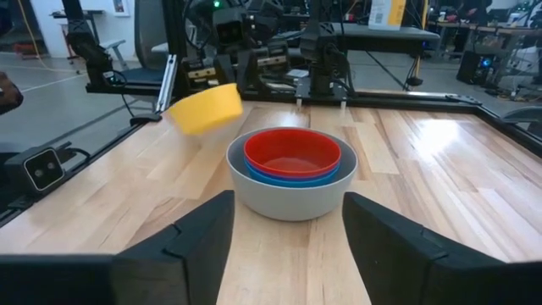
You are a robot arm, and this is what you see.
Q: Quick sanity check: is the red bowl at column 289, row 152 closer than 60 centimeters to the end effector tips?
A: Yes
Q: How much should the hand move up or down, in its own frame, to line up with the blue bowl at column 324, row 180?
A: Down 7.5 centimeters
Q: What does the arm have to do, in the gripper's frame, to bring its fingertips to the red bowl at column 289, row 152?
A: Right 1.8 centimeters; down 7.6 centimeters; forward 26.5 centimeters
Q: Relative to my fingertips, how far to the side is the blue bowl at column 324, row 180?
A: Right 5.0 centimeters
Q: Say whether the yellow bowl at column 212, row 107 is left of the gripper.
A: Yes
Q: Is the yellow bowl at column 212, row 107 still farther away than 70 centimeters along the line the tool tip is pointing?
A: No
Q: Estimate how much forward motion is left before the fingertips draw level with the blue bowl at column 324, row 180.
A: 17.2 centimeters
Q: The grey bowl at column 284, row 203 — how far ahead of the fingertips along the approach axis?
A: 15.1 centimeters
